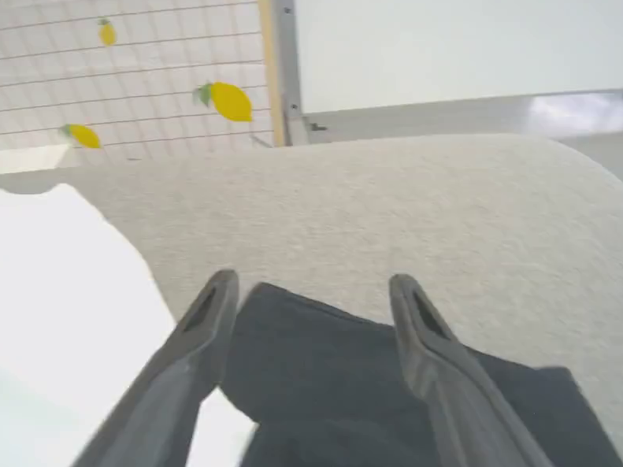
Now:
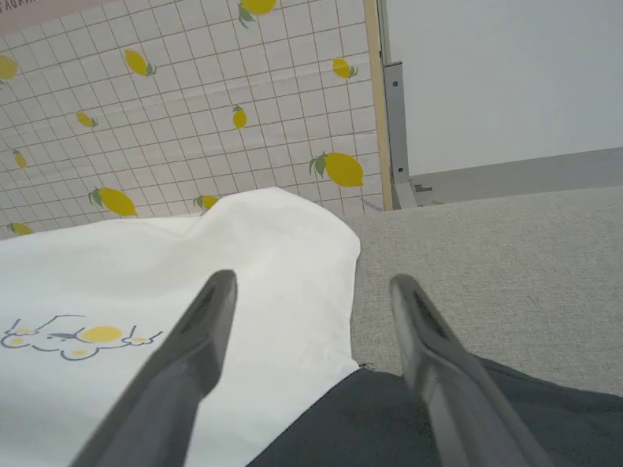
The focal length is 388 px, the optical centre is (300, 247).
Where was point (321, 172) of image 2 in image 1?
[207, 103]
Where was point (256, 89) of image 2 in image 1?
[125, 0]
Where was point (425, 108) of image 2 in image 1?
[319, 40]
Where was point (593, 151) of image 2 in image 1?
[472, 98]
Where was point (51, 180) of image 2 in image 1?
out of view
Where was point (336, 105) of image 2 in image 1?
[220, 28]
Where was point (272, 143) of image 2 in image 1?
[150, 67]
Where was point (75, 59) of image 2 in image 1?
out of view
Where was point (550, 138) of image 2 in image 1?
[435, 83]
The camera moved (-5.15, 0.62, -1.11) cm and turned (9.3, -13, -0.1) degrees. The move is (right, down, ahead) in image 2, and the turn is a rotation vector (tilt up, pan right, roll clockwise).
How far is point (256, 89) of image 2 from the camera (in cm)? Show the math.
In image 1: (125, 0)
Lens distortion: too large to triangulate
Estimated depth ≈ 79.7 cm
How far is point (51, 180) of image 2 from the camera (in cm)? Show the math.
In image 1: out of view, so can't triangulate
Estimated depth ≈ 98.4 cm
